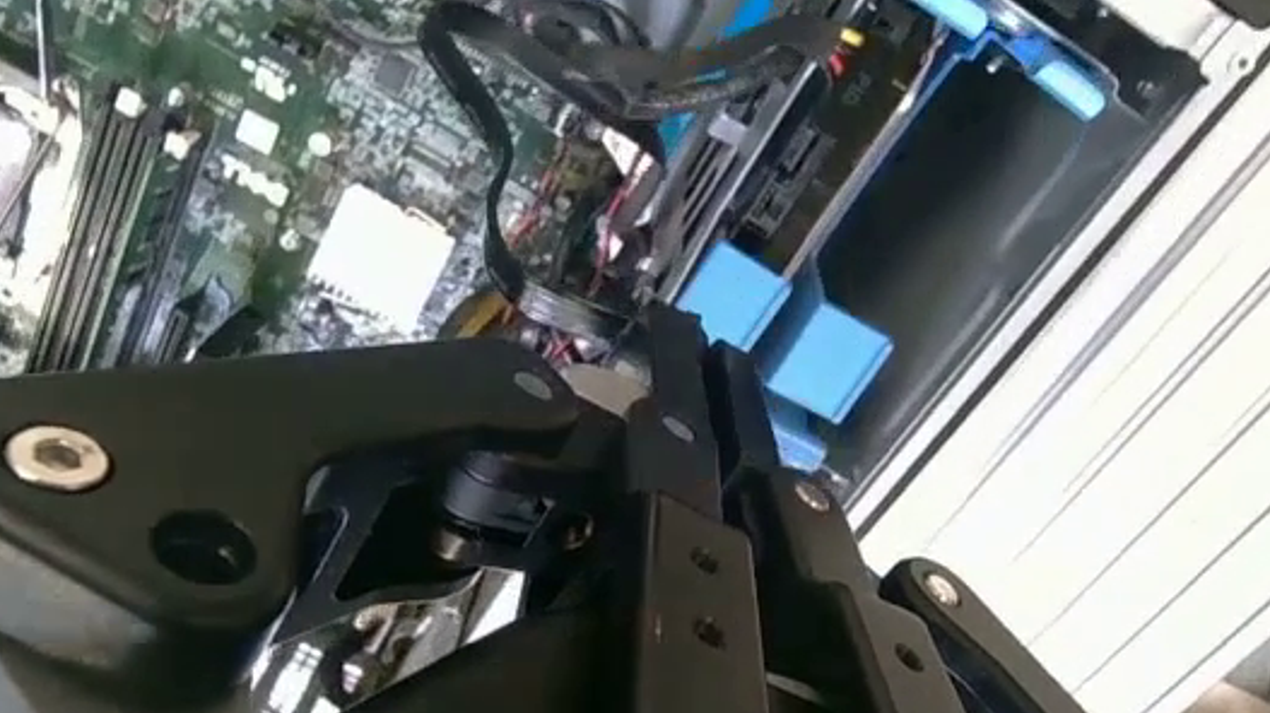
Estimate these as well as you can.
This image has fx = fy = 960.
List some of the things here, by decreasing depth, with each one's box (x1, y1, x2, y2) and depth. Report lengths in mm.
black RAM slot: [27, 89, 164, 373]; 346 mm
blue drive bracket: [766, 390, 827, 472]; 241 mm
blue drive bracket: [757, 270, 894, 424]; 235 mm
blue drive bracket: [677, 243, 790, 352]; 229 mm

